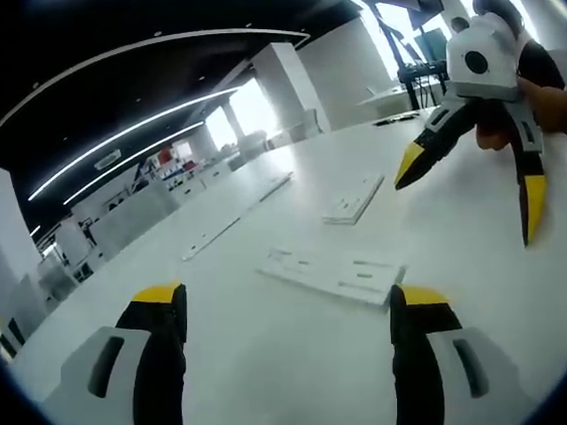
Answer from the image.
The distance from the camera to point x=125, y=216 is 78.3 centimeters.
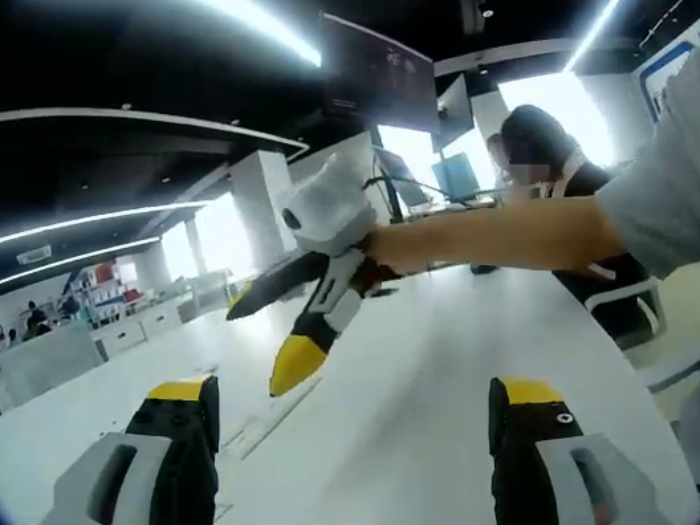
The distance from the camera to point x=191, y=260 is 520.4 centimeters.
